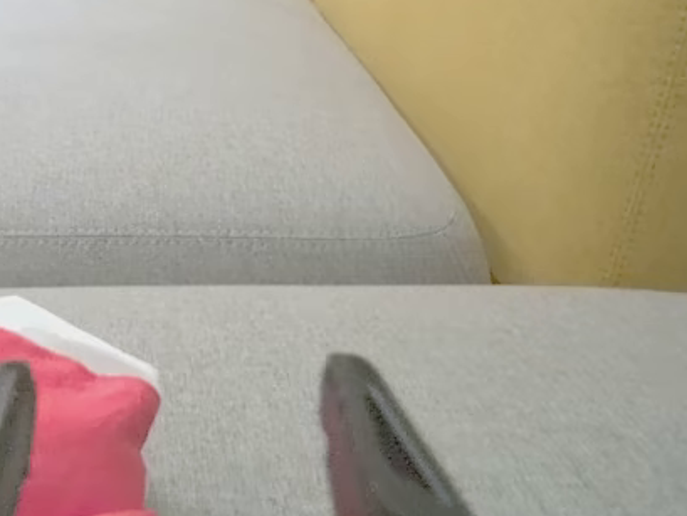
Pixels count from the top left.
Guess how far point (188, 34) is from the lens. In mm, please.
901 millimetres
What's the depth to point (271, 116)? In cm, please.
67.0 centimetres
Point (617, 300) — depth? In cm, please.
44.2 centimetres
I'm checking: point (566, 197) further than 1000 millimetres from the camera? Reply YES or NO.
NO
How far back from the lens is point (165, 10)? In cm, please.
101.9 centimetres
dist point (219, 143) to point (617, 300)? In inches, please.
11.8 inches
